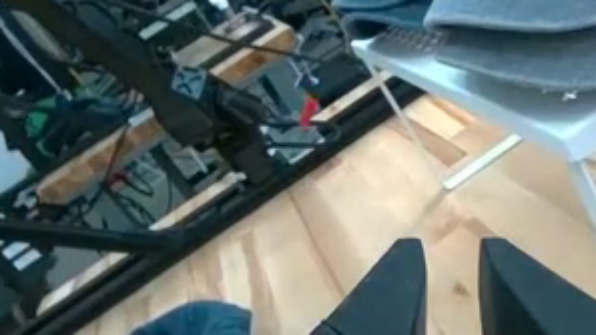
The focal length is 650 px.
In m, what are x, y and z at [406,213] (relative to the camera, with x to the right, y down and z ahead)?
(0.097, 0.041, 0.575)

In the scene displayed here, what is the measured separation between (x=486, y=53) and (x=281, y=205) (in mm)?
536

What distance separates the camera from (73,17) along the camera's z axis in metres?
0.665

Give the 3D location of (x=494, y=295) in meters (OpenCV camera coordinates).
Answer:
(0.028, 0.018, 0.090)

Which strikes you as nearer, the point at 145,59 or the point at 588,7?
the point at 588,7

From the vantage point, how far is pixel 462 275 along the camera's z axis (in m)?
0.456

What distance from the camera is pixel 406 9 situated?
36.3 centimetres

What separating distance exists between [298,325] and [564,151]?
342mm

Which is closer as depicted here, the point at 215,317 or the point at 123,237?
the point at 215,317

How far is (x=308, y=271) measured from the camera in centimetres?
59.1

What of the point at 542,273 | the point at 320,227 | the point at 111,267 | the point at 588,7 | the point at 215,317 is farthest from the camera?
the point at 111,267

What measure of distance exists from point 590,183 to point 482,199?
0.293 m

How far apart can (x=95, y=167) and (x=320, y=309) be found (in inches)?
57.00

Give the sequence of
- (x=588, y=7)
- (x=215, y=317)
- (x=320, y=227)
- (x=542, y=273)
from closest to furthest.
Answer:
(x=542, y=273) < (x=588, y=7) < (x=215, y=317) < (x=320, y=227)

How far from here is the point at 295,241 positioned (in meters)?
0.657

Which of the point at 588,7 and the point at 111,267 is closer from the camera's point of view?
the point at 588,7

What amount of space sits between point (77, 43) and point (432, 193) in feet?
1.249

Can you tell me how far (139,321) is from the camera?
71.8cm

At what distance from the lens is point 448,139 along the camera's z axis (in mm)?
653

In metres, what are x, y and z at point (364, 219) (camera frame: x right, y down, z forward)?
(0.064, 0.049, 0.614)

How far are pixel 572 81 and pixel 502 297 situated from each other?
144 millimetres

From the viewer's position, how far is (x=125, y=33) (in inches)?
27.77

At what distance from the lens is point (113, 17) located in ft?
2.319
